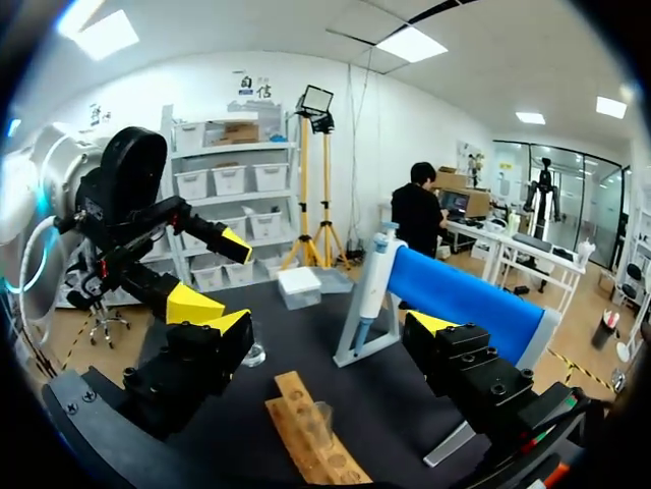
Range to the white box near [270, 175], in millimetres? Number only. 1706
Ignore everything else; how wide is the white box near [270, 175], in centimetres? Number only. 26.2
